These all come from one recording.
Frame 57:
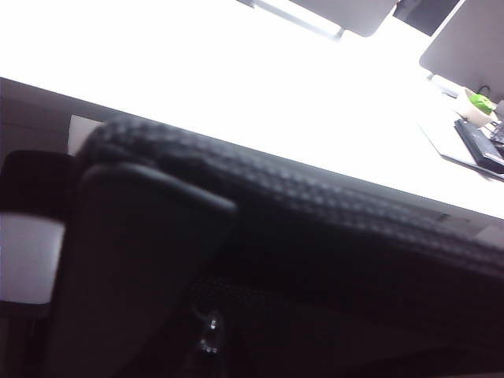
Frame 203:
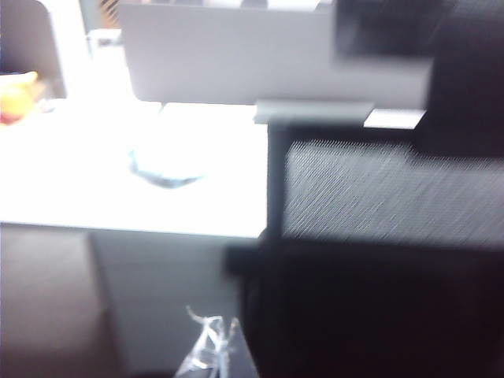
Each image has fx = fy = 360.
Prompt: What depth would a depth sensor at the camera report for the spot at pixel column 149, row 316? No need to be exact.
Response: 1031 mm.

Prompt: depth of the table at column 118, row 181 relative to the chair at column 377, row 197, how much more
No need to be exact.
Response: 283 mm.

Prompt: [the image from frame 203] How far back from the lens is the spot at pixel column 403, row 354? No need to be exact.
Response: 631 mm.

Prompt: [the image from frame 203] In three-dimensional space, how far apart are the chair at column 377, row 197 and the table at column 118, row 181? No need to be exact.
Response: 531 mm.

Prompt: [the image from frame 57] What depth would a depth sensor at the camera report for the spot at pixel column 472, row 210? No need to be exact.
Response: 681 mm.

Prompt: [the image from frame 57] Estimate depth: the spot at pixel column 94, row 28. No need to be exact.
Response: 508 mm.

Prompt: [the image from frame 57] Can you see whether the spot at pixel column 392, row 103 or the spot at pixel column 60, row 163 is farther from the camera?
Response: The spot at pixel column 392, row 103.

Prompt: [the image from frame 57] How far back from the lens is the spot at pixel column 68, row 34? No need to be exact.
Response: 471 mm.

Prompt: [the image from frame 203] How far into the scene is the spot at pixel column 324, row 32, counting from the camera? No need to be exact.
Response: 1070 mm.

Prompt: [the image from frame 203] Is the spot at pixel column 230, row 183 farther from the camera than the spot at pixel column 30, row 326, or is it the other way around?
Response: The spot at pixel column 30, row 326.

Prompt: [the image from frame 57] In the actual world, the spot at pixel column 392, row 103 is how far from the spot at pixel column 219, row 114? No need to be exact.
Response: 561 mm.

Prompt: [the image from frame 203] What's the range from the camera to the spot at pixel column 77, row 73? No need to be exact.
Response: 1422 mm.

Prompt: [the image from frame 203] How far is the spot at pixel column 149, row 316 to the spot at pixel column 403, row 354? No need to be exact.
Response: 698 mm.

